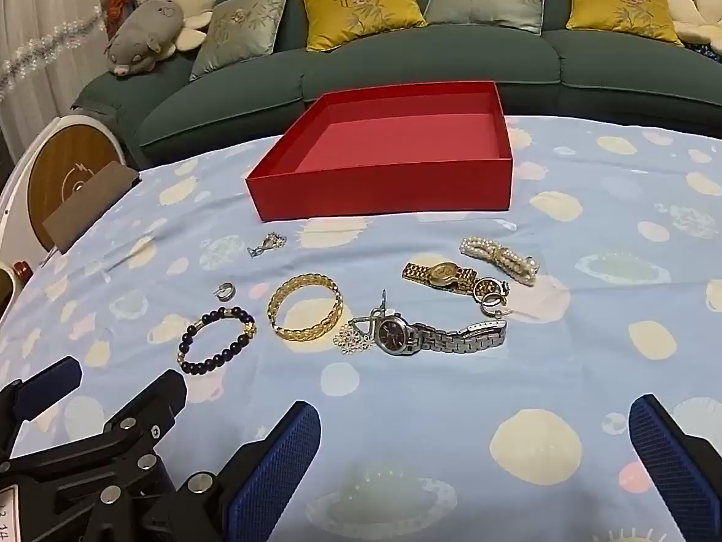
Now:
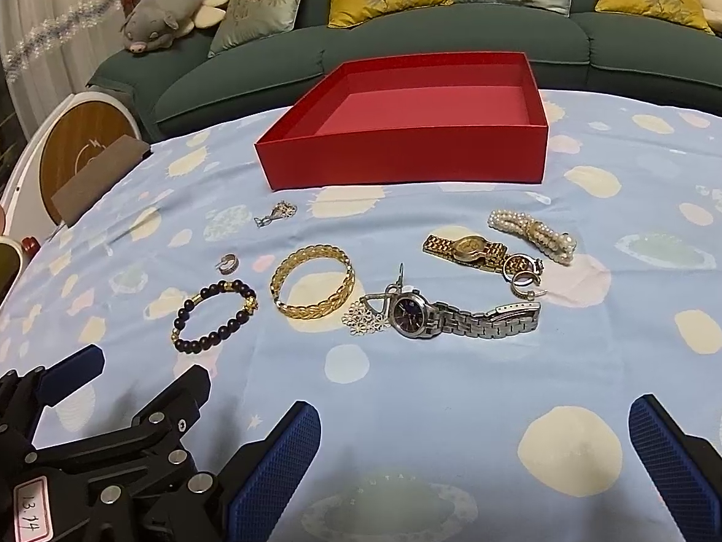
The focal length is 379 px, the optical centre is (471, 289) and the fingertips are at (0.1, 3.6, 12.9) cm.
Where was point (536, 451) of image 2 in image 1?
[505, 448]
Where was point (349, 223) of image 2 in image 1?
[336, 253]
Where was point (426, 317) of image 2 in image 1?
[407, 336]
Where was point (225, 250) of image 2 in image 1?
[221, 278]
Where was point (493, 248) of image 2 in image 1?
[464, 273]
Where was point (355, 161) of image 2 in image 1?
[338, 194]
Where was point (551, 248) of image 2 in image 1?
[516, 271]
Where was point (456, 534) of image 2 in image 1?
[440, 520]
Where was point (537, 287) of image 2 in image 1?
[504, 306]
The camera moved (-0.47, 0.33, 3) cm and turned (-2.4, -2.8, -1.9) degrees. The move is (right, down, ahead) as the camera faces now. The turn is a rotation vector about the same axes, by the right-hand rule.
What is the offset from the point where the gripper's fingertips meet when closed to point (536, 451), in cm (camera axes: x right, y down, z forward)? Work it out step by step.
Match in image 1: (505, 448)
Lens distortion: small
Corrected for the turn = (505, 448) rotated by (2.4, 2.8, 1.9) degrees = (518, 432)
Shift in y = 432 - 451 = -19 px
Pixels from centre = 432 - 289 = 143 px
Depth = (focal length · move down - pixels from centre · move ahead) / shift = (379 · 0.33 - 143 · 3) / (-19) = (125.07 - 429) / (-19) = -303.93 / (-19) = 16.0 cm
Right of the camera ≈ 3.0 cm
Down from the camera ≈ 7.4 cm
Offset = (right, down, depth) - fingertips = (3.0, 7.4, 16.0) - (0.1, 3.6, 12.9) = (2.9, 3.8, 3.1) cm
Would the fingertips close on that exact spot? no
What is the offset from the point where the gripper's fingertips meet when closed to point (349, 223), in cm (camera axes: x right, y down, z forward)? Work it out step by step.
Match in image 1: (336, 253)
Lens distortion: too large to triangulate
Depth ≈ 26.2 cm
Right of the camera ≈ -8.8 cm
Down from the camera ≈ -4.8 cm
Offset = (right, down, depth) - fingertips = (-8.8, -4.8, 26.2) - (0.1, 3.6, 12.9) = (-8.9, -8.4, 13.3) cm
Would the fingertips close on that exact spot? no
